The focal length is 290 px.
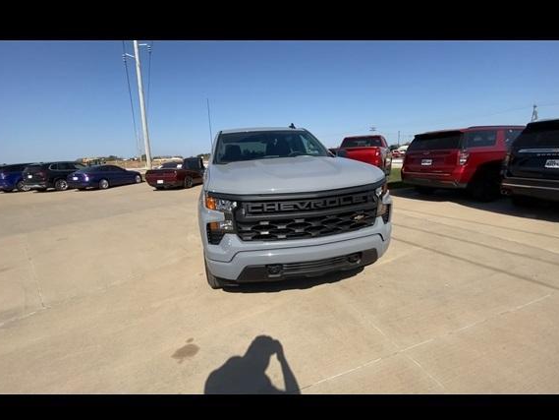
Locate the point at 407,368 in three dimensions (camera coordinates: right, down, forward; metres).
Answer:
(0.93, 1.15, 2.10)

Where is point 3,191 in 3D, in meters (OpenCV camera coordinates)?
(-18.78, -1.27, 19.20)

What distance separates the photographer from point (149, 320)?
2.91 m

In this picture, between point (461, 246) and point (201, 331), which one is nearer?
point (201, 331)

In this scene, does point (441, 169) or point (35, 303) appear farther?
point (441, 169)

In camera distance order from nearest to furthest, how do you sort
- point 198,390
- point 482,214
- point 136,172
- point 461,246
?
point 198,390 → point 461,246 → point 482,214 → point 136,172

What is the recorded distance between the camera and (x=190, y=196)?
39.4 ft

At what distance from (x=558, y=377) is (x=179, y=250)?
15.5 ft

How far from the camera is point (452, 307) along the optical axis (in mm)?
2854

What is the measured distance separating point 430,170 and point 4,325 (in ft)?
27.5

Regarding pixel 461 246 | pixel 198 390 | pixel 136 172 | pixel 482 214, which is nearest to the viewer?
pixel 198 390

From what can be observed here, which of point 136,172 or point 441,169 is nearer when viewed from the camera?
point 441,169

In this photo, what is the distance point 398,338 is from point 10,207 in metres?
15.9

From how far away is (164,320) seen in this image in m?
2.88

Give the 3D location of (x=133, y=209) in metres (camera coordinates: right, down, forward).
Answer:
(-4.95, -0.03, 9.64)

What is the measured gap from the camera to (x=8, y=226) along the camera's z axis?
26.3ft

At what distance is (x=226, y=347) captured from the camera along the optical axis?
2400mm

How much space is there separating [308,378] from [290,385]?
14 cm

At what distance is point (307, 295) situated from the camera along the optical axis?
314 centimetres

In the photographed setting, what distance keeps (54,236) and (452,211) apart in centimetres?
908

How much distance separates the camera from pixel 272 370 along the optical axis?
215cm

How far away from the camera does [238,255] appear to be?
2.48 meters

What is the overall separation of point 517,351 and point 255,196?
2.34 meters
